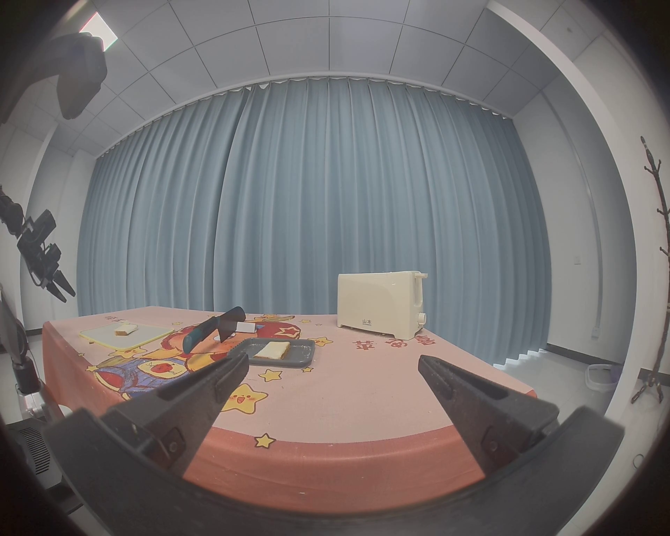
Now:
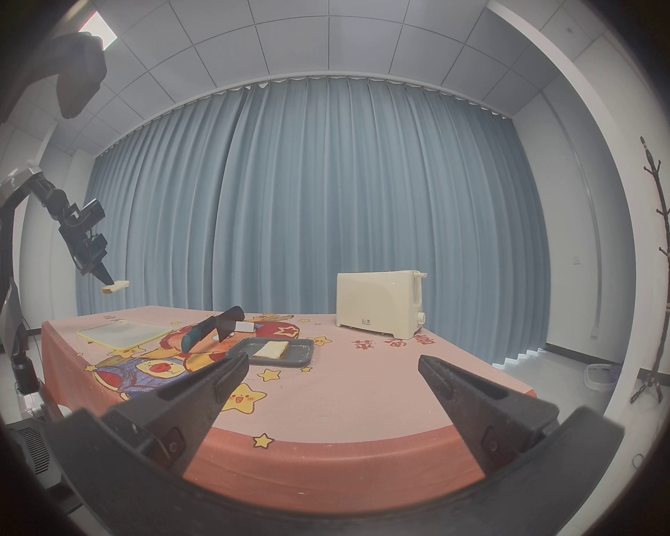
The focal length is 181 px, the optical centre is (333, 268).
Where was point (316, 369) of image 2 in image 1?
[317, 370]
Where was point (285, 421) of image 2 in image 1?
[287, 421]
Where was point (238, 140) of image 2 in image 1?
[238, 141]
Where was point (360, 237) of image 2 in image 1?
[361, 237]
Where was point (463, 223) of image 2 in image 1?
[463, 224]
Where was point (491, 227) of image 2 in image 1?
[491, 227]
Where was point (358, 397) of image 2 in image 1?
[359, 397]
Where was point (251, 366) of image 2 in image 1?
[252, 367]
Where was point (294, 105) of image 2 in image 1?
[295, 106]
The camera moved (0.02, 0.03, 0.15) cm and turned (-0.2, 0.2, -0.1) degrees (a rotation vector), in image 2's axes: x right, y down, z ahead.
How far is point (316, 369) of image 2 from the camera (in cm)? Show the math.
Match in image 1: (317, 370)
Lens distortion: too large to triangulate
Depth ~ 27.3 cm
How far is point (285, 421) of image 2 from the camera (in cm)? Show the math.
Match in image 1: (287, 421)
Lens distortion: too large to triangulate
Depth ~ 15.4 cm
